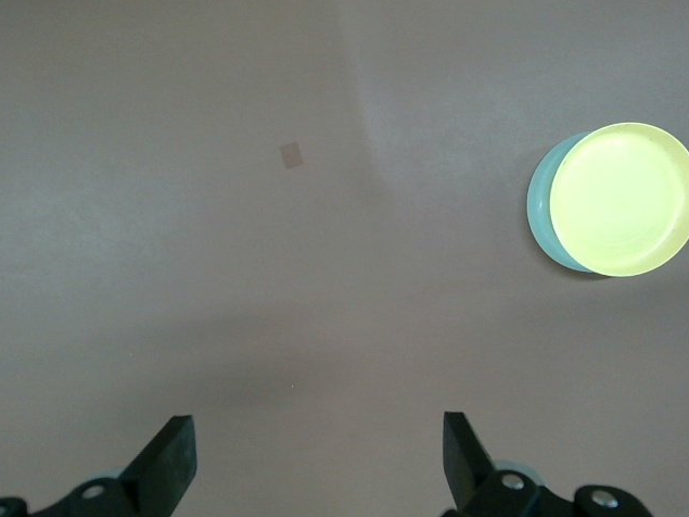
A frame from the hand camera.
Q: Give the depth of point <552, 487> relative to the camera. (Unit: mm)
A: Approx. 575 mm.
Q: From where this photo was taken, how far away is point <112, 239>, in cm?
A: Approx. 55.2 cm.
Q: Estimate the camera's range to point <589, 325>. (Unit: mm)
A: Approx. 554 mm.
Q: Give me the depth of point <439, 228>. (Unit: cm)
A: Approx. 54.4 cm.
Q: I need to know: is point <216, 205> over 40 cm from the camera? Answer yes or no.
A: Yes.
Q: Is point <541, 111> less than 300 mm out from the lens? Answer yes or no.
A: No.
